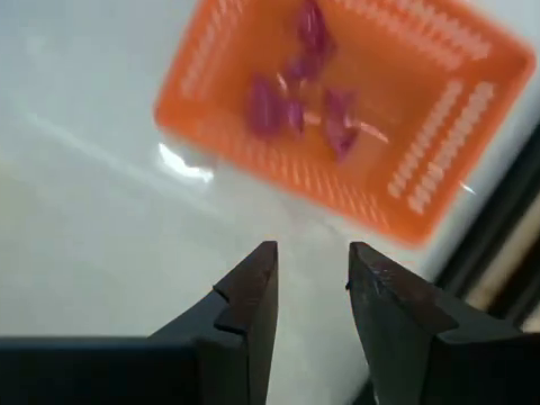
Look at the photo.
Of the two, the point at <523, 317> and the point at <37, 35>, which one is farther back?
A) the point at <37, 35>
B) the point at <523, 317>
B)
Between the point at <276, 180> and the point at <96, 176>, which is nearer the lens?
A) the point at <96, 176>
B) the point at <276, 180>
B)
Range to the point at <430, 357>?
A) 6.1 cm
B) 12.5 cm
A)
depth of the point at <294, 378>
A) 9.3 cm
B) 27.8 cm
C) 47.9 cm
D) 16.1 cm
B)
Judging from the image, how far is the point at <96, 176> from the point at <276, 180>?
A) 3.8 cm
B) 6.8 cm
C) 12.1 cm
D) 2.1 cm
C)
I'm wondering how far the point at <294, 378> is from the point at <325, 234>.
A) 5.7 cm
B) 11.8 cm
B)
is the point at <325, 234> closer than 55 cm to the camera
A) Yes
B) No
A)
